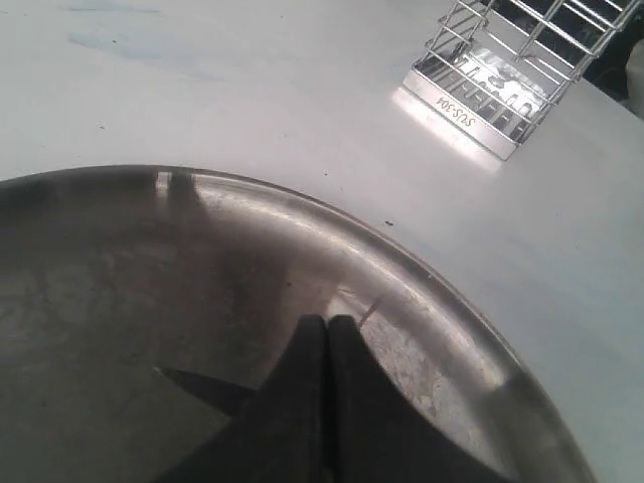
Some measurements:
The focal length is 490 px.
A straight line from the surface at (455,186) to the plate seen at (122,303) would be 21.3 cm long.
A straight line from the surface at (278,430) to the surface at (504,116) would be 38.5 cm long.
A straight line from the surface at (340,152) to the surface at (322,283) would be 10.1 cm long.
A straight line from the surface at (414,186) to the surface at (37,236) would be 19.5 cm long.
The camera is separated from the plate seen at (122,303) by 16.5 cm.
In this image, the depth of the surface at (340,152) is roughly 28.2 cm.
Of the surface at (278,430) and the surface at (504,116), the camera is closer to the surface at (278,430).
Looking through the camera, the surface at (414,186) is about 28.9 cm away.
